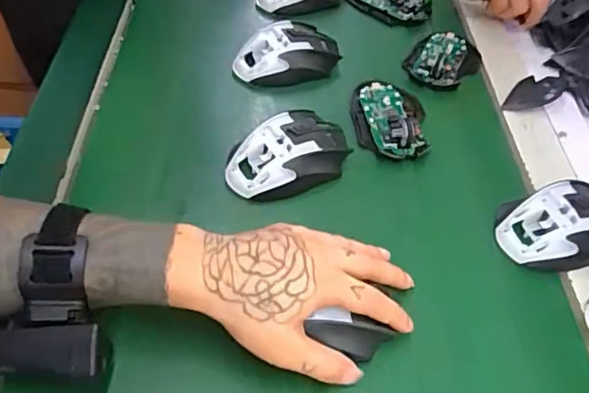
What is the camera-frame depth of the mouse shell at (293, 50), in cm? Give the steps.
Edges: (232, 65), (340, 53)
True size across the view ≈ 11.5 cm
Size in pixels = sqrt((340 - 232)^2 + (65 - 53)^2) = 109 px
Focal length ≈ 570 px
Distance from the camera = focal length * true size / size in pixels = 570 * 11.5 / 109 = 60.1 cm
